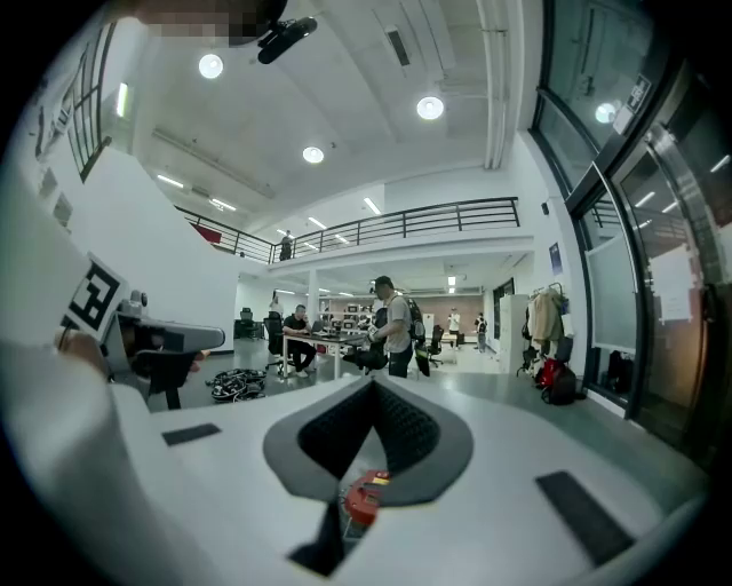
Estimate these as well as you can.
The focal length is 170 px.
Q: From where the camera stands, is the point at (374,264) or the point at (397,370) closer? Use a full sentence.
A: Looking at the point at (374,264) and the point at (397,370), the camera sits closer to the point at (397,370).
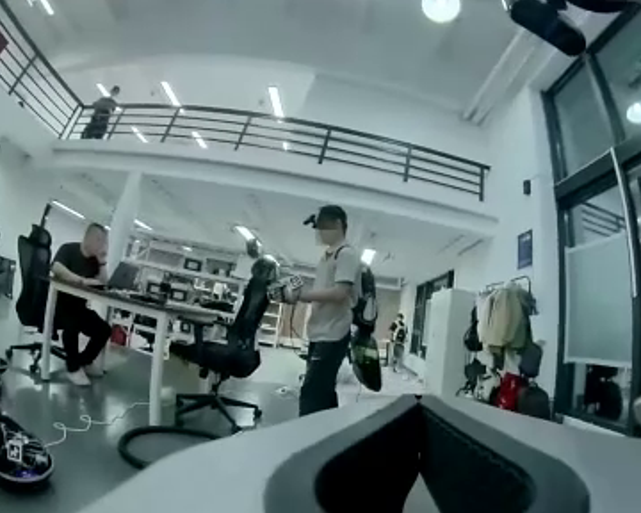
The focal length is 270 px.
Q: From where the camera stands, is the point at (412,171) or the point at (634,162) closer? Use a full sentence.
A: Looking at the point at (412,171) and the point at (634,162), the camera sits closer to the point at (634,162).
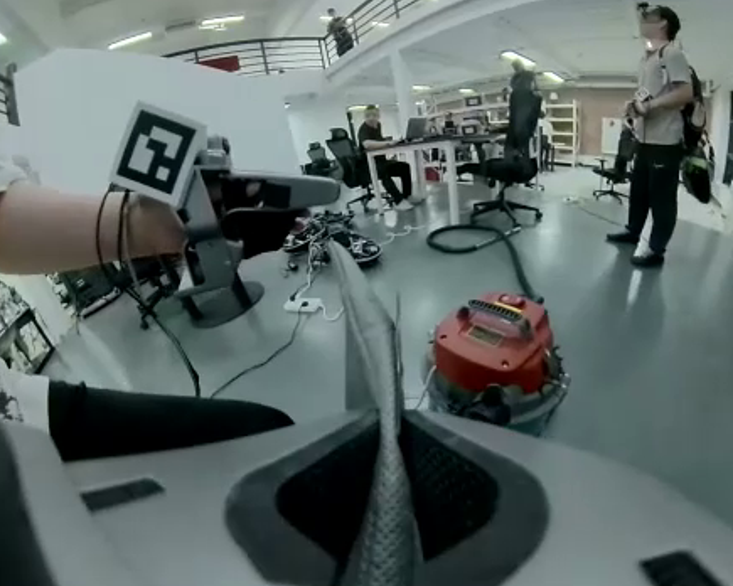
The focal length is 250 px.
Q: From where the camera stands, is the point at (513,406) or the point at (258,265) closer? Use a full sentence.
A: Looking at the point at (513,406) and the point at (258,265), the camera sits closer to the point at (513,406).
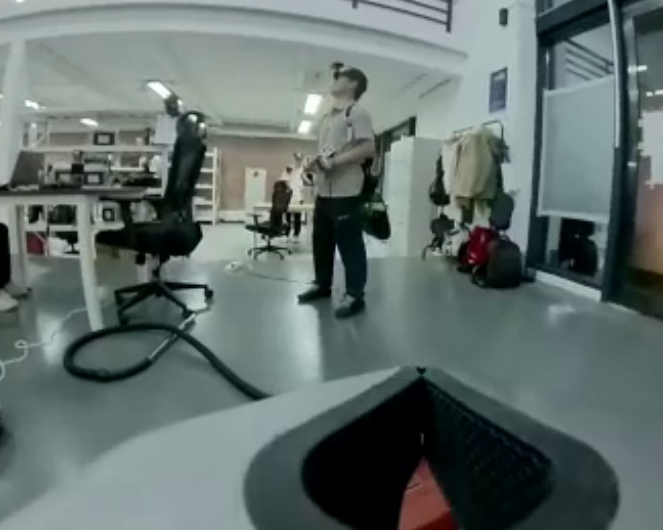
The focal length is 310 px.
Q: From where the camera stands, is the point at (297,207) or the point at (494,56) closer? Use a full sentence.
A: Looking at the point at (297,207) and the point at (494,56), the camera sits closer to the point at (494,56).
